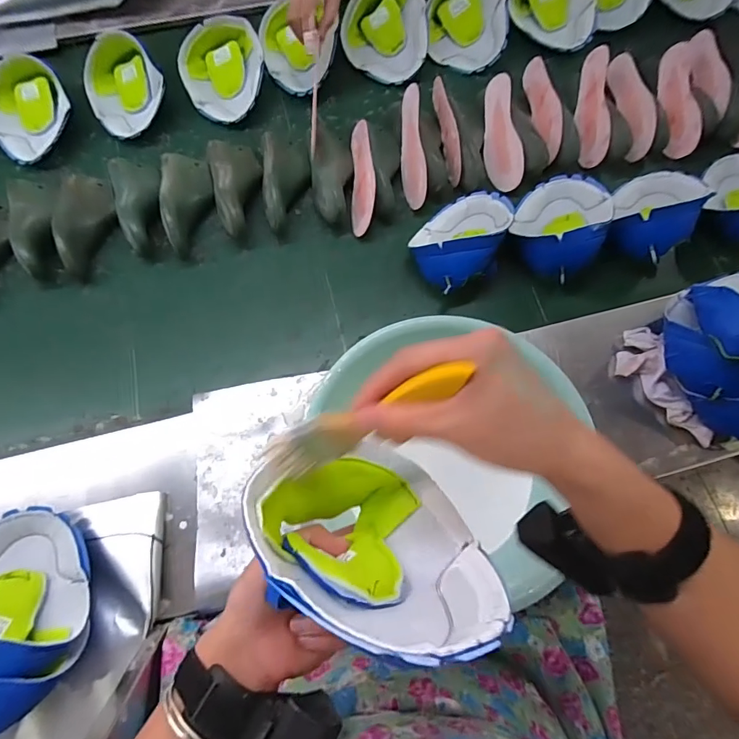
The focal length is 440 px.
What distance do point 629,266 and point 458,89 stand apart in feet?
1.481

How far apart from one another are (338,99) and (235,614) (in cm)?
85.5

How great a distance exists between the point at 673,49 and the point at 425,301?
2.089 ft

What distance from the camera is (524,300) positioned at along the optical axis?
68.4 centimetres

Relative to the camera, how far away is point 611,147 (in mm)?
724

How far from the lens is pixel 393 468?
34.7cm

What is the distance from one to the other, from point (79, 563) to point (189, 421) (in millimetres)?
197

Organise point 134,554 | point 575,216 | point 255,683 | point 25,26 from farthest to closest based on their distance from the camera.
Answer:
point 25,26 > point 575,216 > point 134,554 > point 255,683

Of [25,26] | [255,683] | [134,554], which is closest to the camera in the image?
[255,683]

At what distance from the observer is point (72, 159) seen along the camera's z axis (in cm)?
77.5

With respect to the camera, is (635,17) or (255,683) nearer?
(255,683)

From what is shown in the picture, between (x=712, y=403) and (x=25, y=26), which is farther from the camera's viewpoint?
(x=25, y=26)

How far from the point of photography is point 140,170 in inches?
28.21

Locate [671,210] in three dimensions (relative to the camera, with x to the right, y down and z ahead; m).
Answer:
(0.434, -0.229, 0.632)

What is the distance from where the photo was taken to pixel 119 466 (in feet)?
1.886

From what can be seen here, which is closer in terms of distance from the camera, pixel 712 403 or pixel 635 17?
pixel 712 403

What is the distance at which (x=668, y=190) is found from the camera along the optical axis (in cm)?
71.6

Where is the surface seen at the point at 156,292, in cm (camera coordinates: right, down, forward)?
(-32.9, -11.8, 67.8)

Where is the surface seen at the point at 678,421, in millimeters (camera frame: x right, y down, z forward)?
(413, 70, 588)

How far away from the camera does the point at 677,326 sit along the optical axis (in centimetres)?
56.0

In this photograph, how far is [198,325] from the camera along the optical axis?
2.193 feet

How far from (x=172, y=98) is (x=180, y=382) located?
0.541m

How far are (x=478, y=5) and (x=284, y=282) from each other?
647mm
